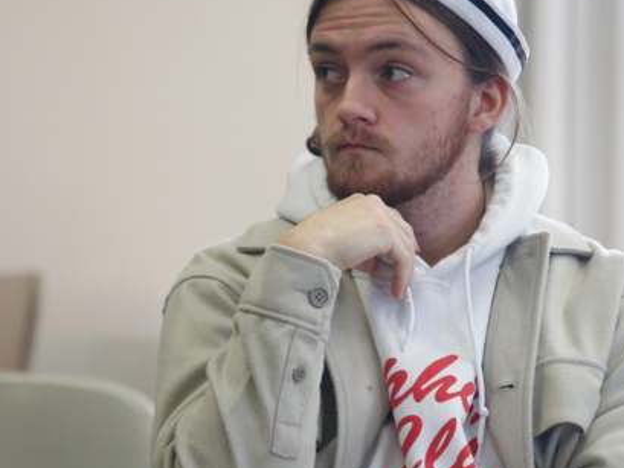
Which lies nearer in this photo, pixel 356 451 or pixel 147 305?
pixel 356 451

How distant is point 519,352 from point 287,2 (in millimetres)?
4455

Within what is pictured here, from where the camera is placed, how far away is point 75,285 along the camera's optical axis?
7780 mm

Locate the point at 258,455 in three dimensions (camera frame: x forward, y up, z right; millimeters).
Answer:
(3215, -224, -54)

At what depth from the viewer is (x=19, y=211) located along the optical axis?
305 inches

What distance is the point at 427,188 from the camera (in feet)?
11.9

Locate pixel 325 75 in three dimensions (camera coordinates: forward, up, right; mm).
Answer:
(3596, 180, 16)

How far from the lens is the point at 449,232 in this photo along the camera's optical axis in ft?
12.3

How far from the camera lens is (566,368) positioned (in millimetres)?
3416

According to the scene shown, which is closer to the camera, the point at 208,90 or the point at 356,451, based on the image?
the point at 356,451

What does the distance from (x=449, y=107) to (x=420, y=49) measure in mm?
107

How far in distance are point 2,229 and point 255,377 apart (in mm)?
4575

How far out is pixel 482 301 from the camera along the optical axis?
3609mm

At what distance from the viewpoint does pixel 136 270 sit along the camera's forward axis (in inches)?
307

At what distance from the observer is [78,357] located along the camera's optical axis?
7127mm

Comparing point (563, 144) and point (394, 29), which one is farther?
point (563, 144)

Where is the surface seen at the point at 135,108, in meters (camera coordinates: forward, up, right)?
(7.77, 0.31, -0.43)

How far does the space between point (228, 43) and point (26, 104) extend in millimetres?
526

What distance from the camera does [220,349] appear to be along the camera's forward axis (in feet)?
11.3

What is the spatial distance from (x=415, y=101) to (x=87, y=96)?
425cm

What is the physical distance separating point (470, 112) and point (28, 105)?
4067 millimetres
